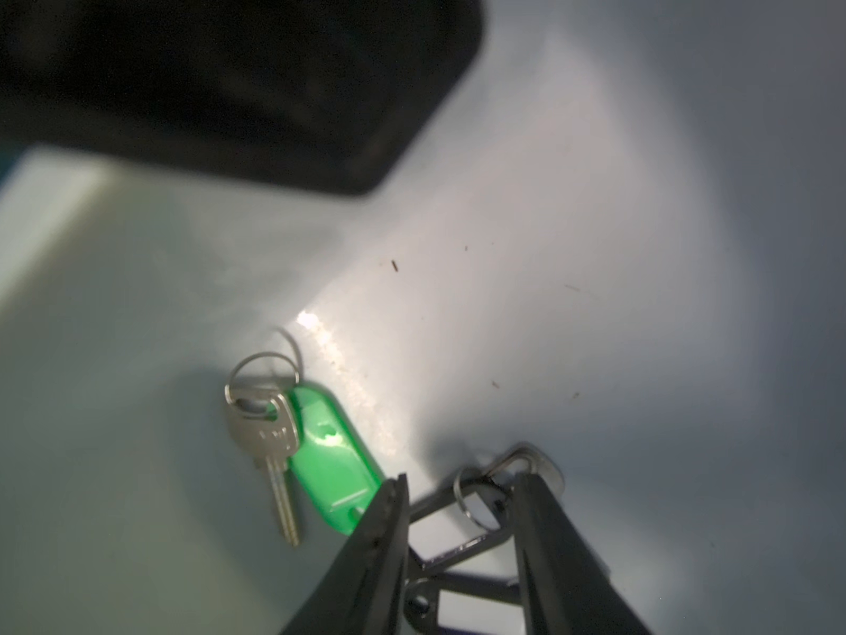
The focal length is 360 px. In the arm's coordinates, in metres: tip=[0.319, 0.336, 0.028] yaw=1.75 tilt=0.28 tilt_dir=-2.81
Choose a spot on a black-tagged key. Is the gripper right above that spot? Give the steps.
Black-tagged key: pixel (463, 549)
Spot straight below the gripper: (470, 486)
Gap right in the image ≈ -0.001 m
Gap up in the image ≈ -0.020 m
Image right, in the arm's axes = (cos(yaw), sin(yaw)) = (cos(1.75), sin(1.75)) = (-0.178, 0.984)
Image up, in the arm's axes = (-sin(yaw), cos(yaw)) = (-0.984, -0.178)
Move = gap right × image right + gap up × image up = -0.001 × (-0.178, 0.984) + (-0.020) × (-0.984, -0.178) = (0.020, 0.003) m
New position = tip + move = (0.319, 0.336) + (0.020, 0.003) = (0.339, 0.339) m
Length of the move = √(0.020² + 0.003²) = 0.02022 m
Lined up (within 0.02 m)? 0.02022 ≥ 0.02, so no
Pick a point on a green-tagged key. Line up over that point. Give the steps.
Green-tagged key: pixel (331, 461)
Spot straight below the gripper: (470, 486)
Gap right in the image ≈ -0.040 m
Gap up in the image ≈ 0.007 m
Image right, in the arm's axes = (cos(yaw), sin(yaw)) = (cos(1.75), sin(1.75)) = (-0.178, 0.984)
Image up, in the arm's axes = (-sin(yaw), cos(yaw)) = (-0.984, -0.178)
Move = gap right × image right + gap up × image up = -0.040 × (-0.178, 0.984) + 0.007 × (-0.984, -0.178) = (0.000, -0.041) m
New position = tip + move = (0.319, 0.336) + (0.000, -0.041) = (0.319, 0.295) m
Length of the move = √(0.000² + (-0.041)²) = 0.041 m
Lined up before the move (within 0.02 m)? 0.041 ≥ 0.02, so no
